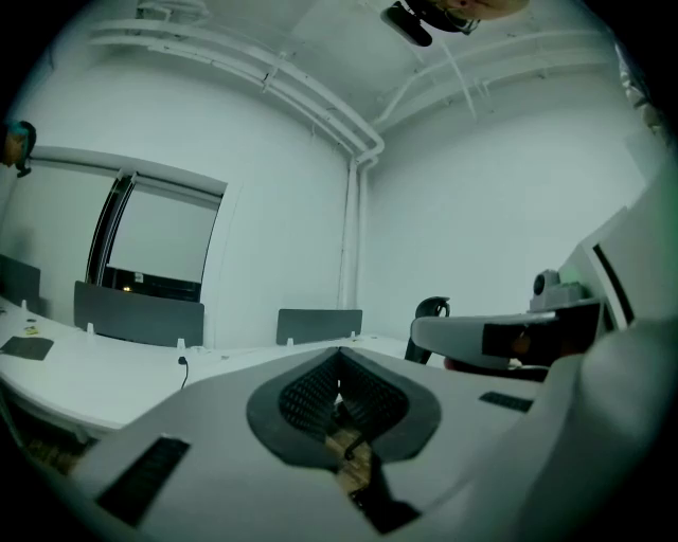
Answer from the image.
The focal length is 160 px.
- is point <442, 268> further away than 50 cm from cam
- yes
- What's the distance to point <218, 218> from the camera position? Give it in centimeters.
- 84.8 cm
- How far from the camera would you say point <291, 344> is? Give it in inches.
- 39.2 in
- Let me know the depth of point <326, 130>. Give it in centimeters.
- 138.9 cm
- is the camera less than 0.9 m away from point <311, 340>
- no
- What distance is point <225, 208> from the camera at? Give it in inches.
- 34.5 in
